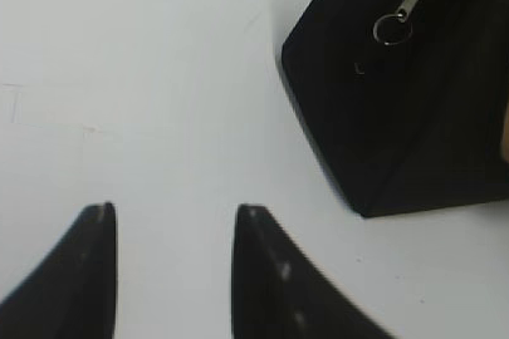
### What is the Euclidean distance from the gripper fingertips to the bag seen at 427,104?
Roughly 0.292 meters.

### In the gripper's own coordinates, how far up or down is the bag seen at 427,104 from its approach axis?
Down 0.067 meters.

